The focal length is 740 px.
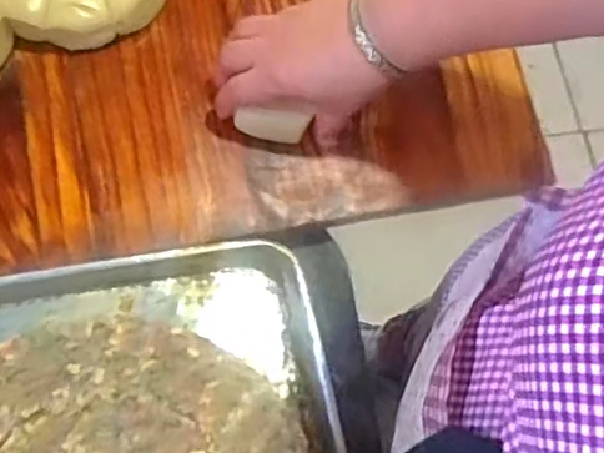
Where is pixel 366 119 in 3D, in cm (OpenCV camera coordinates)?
(5.1, -8.9, 61.4)

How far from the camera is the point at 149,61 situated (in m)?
0.597

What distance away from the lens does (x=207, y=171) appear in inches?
23.04

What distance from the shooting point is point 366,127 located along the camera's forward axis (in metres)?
0.613

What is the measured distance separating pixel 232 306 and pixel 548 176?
0.270 meters

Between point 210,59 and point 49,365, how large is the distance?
0.904 ft

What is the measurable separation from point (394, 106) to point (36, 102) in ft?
0.956

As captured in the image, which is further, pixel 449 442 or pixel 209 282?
pixel 209 282

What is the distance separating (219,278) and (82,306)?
11.1 centimetres

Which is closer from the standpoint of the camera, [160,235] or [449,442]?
[449,442]

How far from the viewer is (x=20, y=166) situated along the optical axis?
0.561 meters

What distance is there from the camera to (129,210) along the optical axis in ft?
1.865

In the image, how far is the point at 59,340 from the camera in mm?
524

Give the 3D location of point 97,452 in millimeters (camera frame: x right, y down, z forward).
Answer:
(-143, 156, 515)

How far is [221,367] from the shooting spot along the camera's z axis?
21.20 inches

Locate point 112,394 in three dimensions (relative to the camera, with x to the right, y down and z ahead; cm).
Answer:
(-13.4, 11.8, 52.1)

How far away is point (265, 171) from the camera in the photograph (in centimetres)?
59.1

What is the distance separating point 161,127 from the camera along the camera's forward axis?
58.9 centimetres

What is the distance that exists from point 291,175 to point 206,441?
0.687 ft
